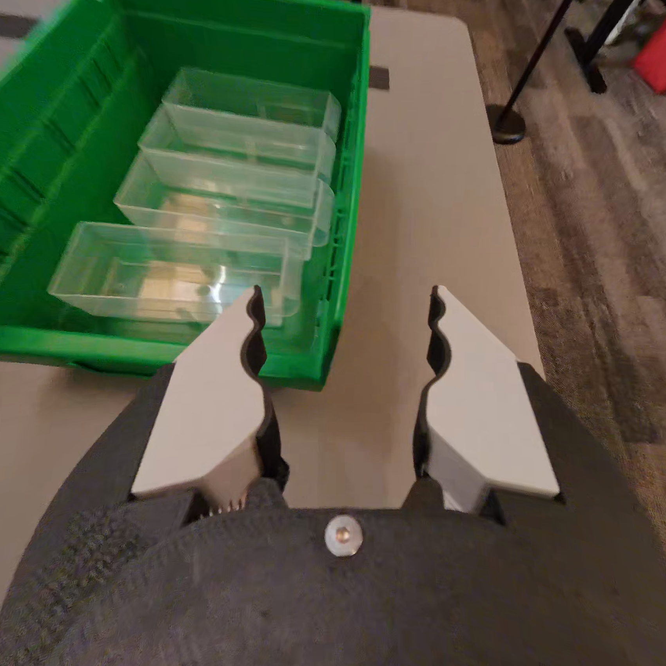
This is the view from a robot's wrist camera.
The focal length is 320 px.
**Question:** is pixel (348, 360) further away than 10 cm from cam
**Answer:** Yep.

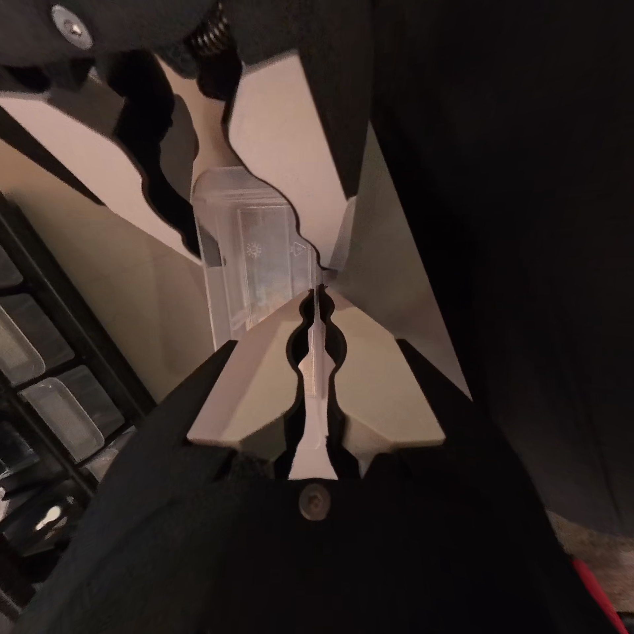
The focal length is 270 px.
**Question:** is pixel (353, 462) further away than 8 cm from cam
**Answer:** Yep.

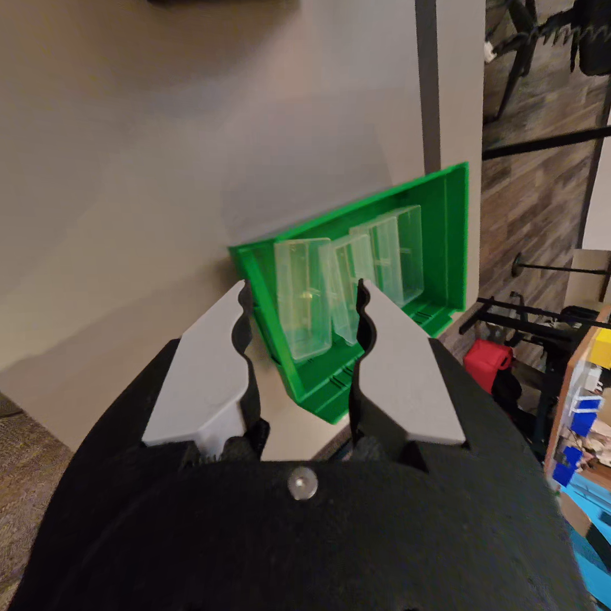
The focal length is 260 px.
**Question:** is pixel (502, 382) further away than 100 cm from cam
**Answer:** Yep.

